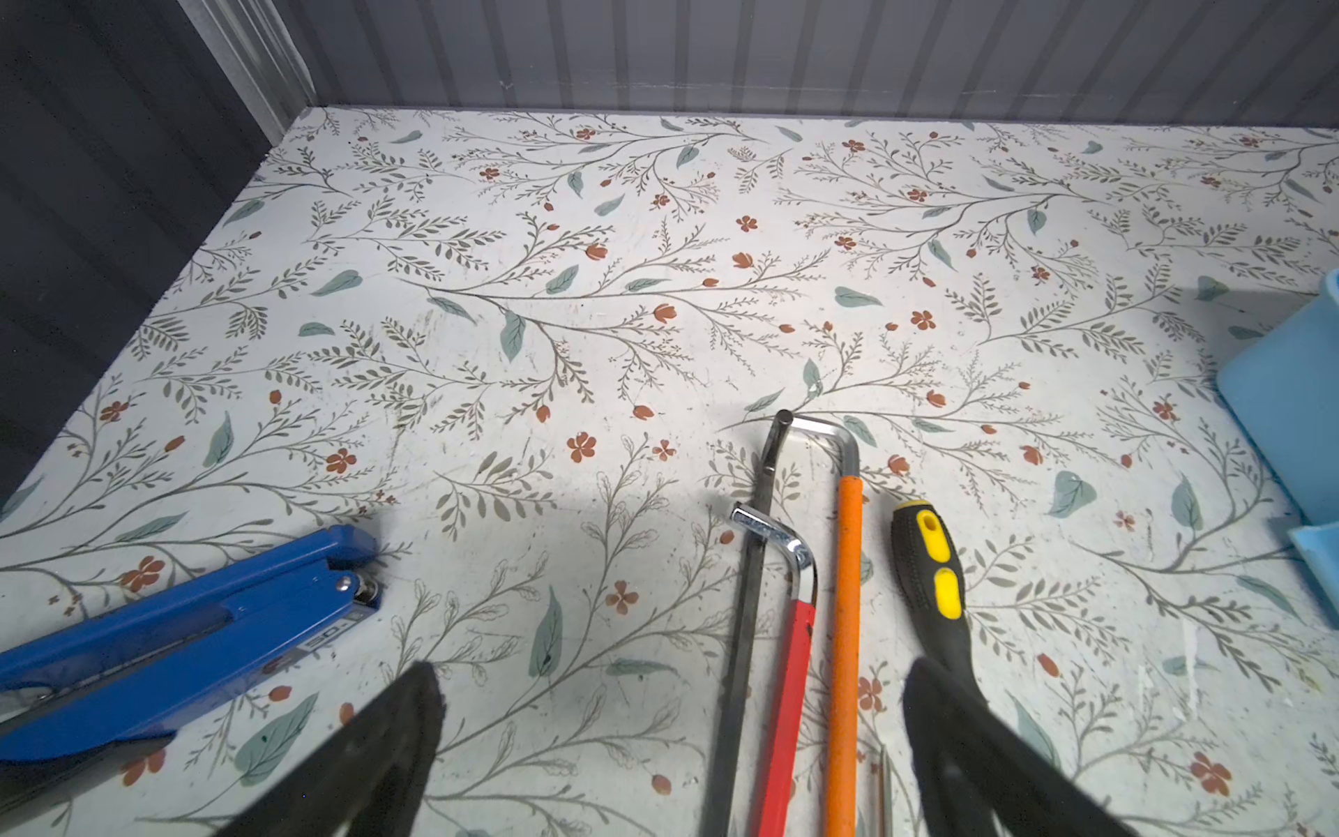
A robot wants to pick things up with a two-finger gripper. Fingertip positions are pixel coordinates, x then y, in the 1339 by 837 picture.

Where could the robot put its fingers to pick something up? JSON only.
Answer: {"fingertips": [[881, 599], [970, 580]]}

